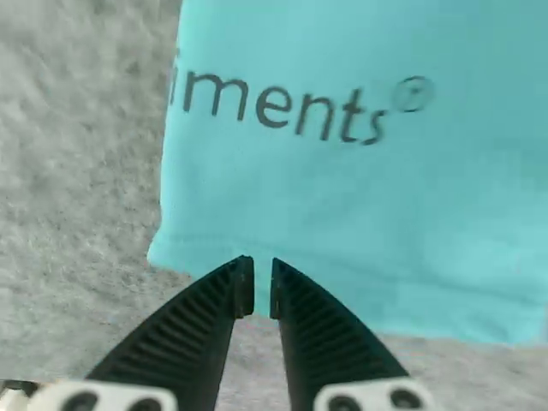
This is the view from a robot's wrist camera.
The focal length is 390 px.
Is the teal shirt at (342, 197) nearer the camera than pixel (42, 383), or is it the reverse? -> The teal shirt at (342, 197)
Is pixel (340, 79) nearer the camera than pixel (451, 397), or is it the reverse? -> Pixel (340, 79)
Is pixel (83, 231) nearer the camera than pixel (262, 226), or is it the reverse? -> Pixel (262, 226)
